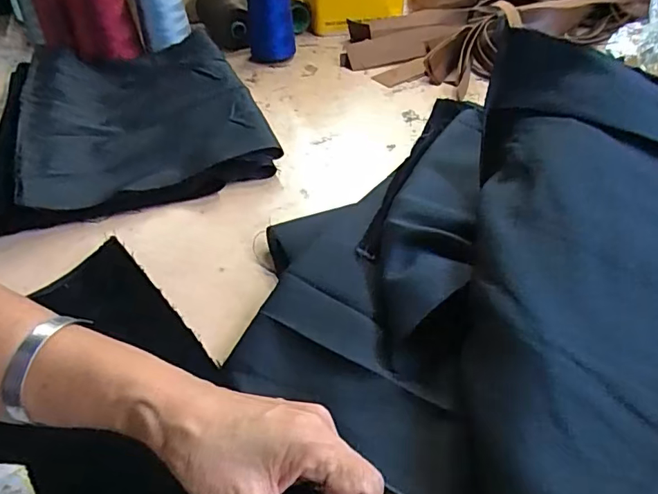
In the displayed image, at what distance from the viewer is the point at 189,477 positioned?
22.2 cm

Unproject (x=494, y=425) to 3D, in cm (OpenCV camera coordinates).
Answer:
(8.3, 8.9, 24.7)

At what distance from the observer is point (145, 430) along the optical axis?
0.235 metres

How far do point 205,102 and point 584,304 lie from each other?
18.96 inches

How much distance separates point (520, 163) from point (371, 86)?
1.214 feet

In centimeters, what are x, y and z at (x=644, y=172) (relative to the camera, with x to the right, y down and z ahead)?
(20.8, -4.9, 31.1)

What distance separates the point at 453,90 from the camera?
637 mm

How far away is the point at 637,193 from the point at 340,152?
31.9 centimetres

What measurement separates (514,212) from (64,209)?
0.390 meters

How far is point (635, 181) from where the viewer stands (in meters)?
0.307

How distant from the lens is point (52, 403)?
247mm

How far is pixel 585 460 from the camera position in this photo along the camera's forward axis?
22.0 cm

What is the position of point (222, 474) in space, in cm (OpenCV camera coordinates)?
(-4.6, 9.8, 22.0)

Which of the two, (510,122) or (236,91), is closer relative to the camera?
(510,122)

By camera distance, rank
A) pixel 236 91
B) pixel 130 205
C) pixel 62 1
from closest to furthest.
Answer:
pixel 130 205 < pixel 236 91 < pixel 62 1

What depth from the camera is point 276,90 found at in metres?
0.660

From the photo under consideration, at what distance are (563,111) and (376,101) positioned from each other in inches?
12.31

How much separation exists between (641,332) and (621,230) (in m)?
0.067

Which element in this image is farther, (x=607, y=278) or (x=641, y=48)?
(x=641, y=48)

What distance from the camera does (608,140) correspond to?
335 mm

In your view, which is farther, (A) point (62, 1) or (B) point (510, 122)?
(A) point (62, 1)

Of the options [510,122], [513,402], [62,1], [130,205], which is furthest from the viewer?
[62,1]

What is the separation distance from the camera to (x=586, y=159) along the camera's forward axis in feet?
1.053
